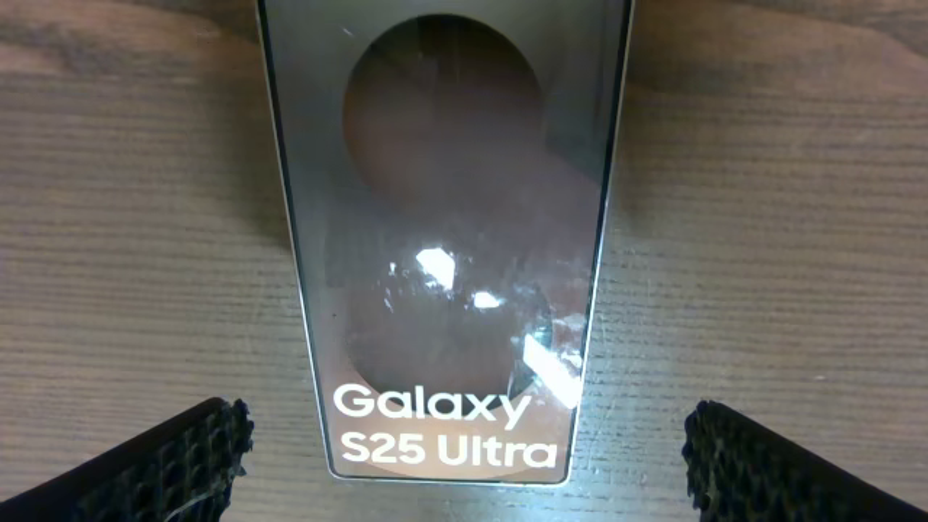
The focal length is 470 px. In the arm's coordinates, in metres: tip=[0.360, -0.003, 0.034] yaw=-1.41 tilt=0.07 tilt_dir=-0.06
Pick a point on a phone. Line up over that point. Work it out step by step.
Phone: at (451, 247)
Where the gripper would land: (462, 337)
Gap right in the image ≈ -0.003 m
Gap up in the image ≈ 0.026 m
Image right, in the arm's axes = (cos(yaw), sin(yaw)) = (cos(-1.41), sin(-1.41)) = (0.160, -0.987)
Image up, in the arm's axes = (-sin(yaw), cos(yaw)) = (0.987, 0.160)
Move = gap right × image right + gap up × image up = -0.003 × (0.160, -0.987) + 0.026 × (0.987, 0.160) = (0.025, 0.007) m
New position = tip + move = (0.360, -0.003) + (0.025, 0.007) = (0.385, 0.004) m
Length of the move = √(0.025² + 0.007²) = 0.026 m
Already lined up (within 0.02 m)? 0.026 ≥ 0.02, so no
